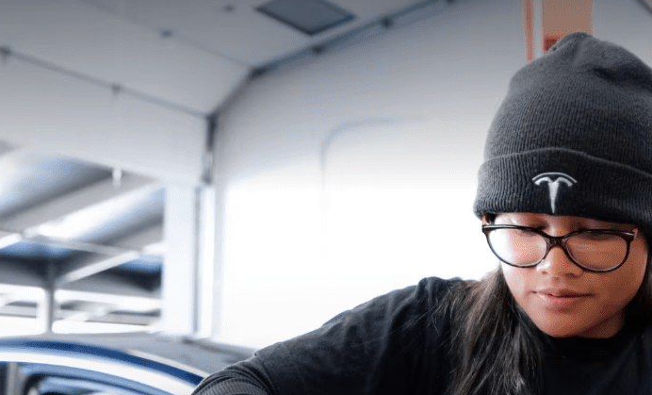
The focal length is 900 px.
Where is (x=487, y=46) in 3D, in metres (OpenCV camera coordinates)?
(0.60, -0.55, 3.35)

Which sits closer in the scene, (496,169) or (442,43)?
(496,169)

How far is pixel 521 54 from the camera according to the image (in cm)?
328

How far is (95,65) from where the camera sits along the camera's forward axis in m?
3.88

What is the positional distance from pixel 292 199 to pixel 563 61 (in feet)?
8.29

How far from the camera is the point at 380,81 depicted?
3.63 metres

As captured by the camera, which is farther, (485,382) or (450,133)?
(450,133)

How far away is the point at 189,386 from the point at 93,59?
72.3 inches

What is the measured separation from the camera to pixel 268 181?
3.84 metres

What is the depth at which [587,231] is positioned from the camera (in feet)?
3.64

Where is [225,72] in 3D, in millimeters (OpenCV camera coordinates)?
(-447, -557, 4074)

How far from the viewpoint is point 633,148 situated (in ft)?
3.87

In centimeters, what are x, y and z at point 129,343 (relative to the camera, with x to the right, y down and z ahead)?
(-65, 49, 298)

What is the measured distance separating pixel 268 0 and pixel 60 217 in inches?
51.0

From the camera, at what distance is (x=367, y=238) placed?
11.4 feet

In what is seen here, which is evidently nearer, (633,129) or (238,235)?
(633,129)

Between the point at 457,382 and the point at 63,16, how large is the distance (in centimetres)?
305

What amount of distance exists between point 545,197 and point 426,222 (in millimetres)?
2209

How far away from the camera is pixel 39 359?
2790mm

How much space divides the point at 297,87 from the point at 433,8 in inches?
27.9

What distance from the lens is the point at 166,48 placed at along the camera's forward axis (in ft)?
12.9
